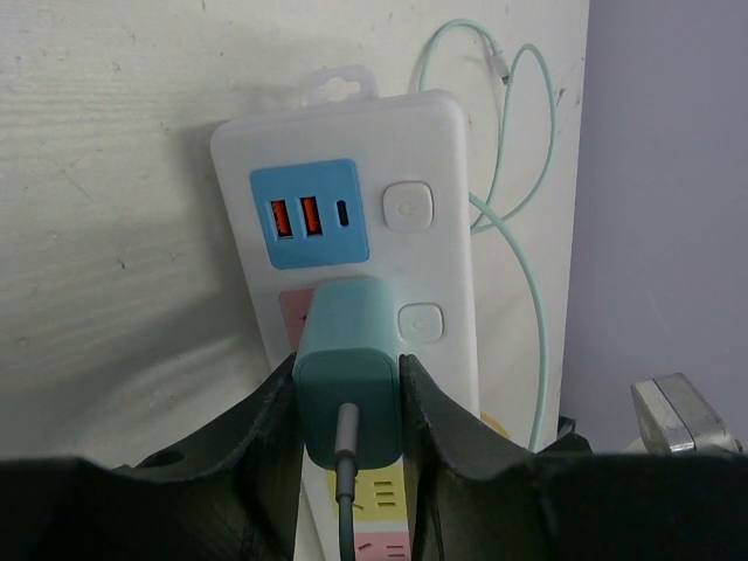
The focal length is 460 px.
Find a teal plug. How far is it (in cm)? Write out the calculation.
Position in the image: (346, 359)
Opposite edges: (293, 377), (396, 370)
Apparent size = √((396 - 293)² + (377 - 370)²) = 103 px
Real size ≈ 2.6 cm
Depth = focal length × real size / apparent size = 460 × 2.6 / 103 = 11.6 cm
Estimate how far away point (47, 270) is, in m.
0.123
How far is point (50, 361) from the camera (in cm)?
12.7
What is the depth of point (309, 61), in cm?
18.4
